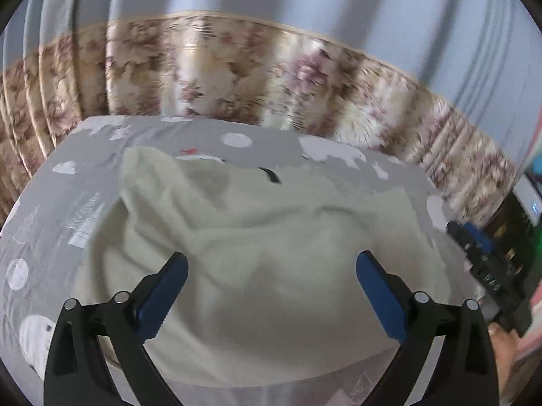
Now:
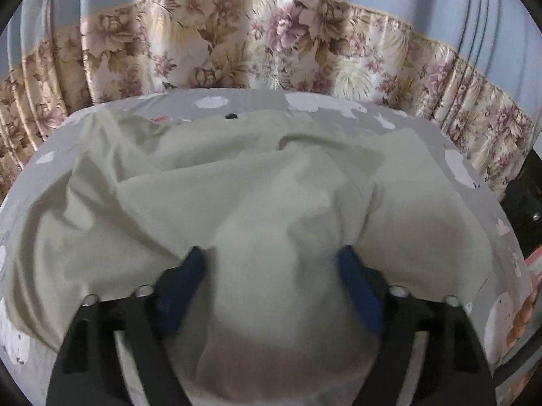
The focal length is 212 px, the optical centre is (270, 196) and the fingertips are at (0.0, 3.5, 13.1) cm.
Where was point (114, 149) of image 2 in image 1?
[171, 193]
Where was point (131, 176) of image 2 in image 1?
[199, 228]
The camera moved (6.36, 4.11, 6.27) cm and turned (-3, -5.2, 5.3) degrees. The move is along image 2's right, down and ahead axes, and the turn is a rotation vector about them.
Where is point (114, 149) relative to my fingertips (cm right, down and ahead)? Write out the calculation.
Match in image 1: (171, 193)
Lens distortion: too large to triangulate
Estimated depth ≈ 15.6 cm
Right of the camera ≈ -14.8 cm
Down from the camera ≈ -4.4 cm
Offset = (right, down, depth) − fingertips = (-14.8, -4.4, 15.6) − (0.0, 3.5, 13.1) = (-14.8, -7.9, 2.5) cm
If I closed now, would that point be between the fingertips? no
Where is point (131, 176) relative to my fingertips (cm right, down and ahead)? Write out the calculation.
Match in image 1: (199, 228)
Lens distortion: too large to triangulate
Estimated depth ≈ 14.2 cm
Right of the camera ≈ -11.1 cm
Down from the camera ≈ -1.6 cm
Offset = (right, down, depth) − fingertips = (-11.1, -1.6, 14.2) − (0.0, 3.5, 13.1) = (-11.1, -5.1, 1.1) cm
If I closed now, would that point be between the fingertips? no
